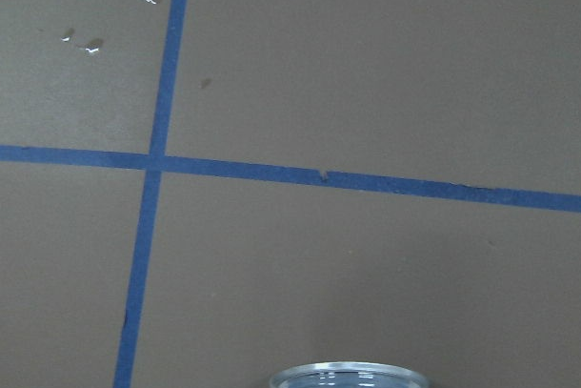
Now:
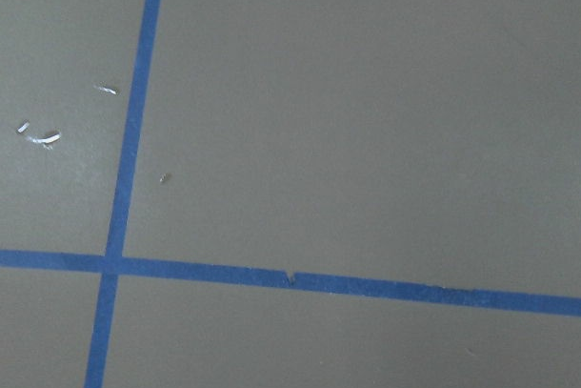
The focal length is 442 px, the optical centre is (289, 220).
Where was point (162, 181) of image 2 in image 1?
[201, 86]
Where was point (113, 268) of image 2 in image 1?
[157, 165]
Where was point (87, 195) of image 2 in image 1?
[130, 99]
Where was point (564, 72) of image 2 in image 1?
out of view
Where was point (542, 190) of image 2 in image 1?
[564, 97]
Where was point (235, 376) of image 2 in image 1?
[271, 263]
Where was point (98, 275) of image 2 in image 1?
[142, 171]
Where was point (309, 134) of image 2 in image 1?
[341, 43]
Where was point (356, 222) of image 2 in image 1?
[386, 125]
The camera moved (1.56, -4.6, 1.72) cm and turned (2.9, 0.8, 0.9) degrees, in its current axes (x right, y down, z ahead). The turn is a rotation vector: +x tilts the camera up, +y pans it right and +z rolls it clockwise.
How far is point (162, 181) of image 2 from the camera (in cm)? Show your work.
In image 1: (201, 86)
Lens distortion: small
Without the rotation = (201, 86) rotated by (-2.9, -0.8, -0.9) degrees = (194, 111)
Shift in y = 111 − 181 = -70 px
Pixels from centre = 111 − 220 = -109 px
Depth = (focal length × move down − pixels from centre × move ahead) ÷ shift = (442 × (-4.6) − (-109) × 1.72) ÷ (-70) = (-2033.2 − (-187.48)) ÷ (-70) = -1845.72 ÷ (-70) = 26.4 cm
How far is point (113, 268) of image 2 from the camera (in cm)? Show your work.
In image 1: (157, 165)
Lens distortion: small
Without the rotation = (157, 165) rotated by (-2.9, -0.8, -0.9) degrees = (150, 190)
Shift in y = 190 − 268 = -78 px
Pixels from centre = 190 − 220 = -30 px
Depth = (focal length × move down − pixels from centre × move ahead) ÷ shift = (442 × (-4.6) − (-30) × 1.72) ÷ (-78) = (-2033.2 − (-51.6)) ÷ (-78) = -1981.6 ÷ (-78) = 25.4 cm
